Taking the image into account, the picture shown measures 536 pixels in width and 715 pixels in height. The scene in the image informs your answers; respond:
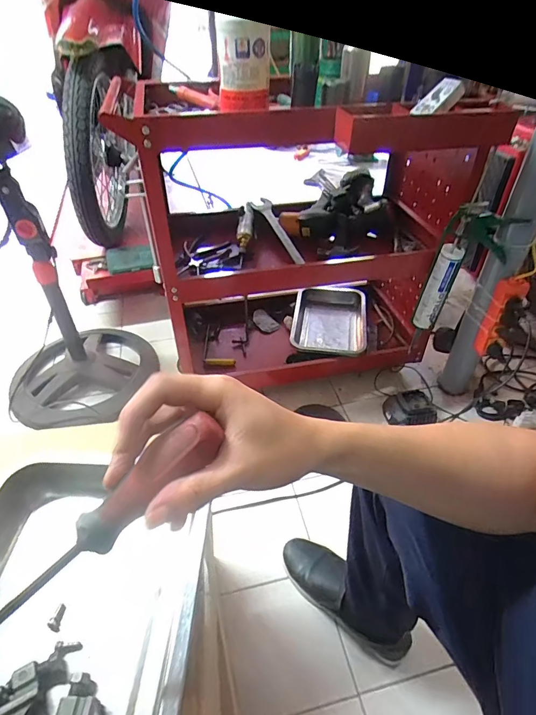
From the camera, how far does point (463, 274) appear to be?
4.694 feet

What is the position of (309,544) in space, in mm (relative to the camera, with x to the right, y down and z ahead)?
(81, 369, 821)

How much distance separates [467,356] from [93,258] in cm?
113.9

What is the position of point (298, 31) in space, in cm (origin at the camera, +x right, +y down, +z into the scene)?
(5.6, -60.2, 76.6)

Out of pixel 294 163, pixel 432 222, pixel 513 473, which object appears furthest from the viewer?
pixel 294 163

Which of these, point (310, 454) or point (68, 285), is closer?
point (310, 454)

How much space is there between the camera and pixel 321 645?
722mm

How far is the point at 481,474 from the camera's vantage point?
33.3 cm

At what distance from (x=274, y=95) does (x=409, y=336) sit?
0.691 m

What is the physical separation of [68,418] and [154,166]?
2.200ft

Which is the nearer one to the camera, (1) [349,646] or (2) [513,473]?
(2) [513,473]

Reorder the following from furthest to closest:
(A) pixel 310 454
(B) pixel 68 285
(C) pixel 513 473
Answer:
1. (B) pixel 68 285
2. (C) pixel 513 473
3. (A) pixel 310 454

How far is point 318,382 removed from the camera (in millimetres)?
1127

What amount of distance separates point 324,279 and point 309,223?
0.578 ft

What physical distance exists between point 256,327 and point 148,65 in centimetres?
78.8

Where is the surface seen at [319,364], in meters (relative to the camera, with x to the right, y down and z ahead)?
(0.134, 0.019, 1.083)

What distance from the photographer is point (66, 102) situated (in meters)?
0.971

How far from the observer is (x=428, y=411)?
1024mm

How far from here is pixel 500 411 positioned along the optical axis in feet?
3.498

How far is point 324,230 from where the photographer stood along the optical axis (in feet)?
3.408

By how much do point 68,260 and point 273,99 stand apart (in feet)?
2.727

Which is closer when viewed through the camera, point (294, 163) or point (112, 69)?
point (112, 69)

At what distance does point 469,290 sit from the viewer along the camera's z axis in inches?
58.24
